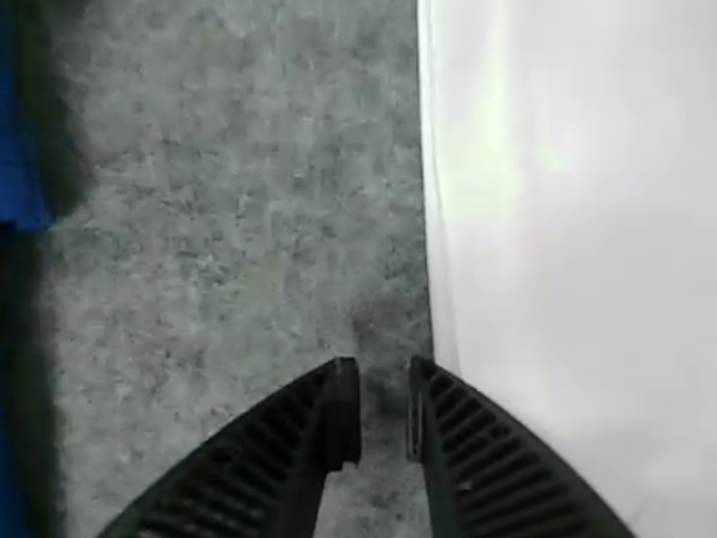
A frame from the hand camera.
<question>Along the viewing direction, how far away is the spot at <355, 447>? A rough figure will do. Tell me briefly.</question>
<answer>Estimated at 5 inches.</answer>
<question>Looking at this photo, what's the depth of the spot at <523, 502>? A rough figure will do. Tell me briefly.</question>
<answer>Looks like 4 inches.</answer>
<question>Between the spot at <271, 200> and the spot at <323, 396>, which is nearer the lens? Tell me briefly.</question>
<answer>Going with the spot at <323, 396>.</answer>
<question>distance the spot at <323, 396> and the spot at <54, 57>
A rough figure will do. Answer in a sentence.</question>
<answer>The distance is about 3 inches.</answer>
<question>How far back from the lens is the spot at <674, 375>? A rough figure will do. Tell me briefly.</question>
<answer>Approximately 5 inches.</answer>
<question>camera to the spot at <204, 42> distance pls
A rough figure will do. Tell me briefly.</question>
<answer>Around 5 inches.</answer>
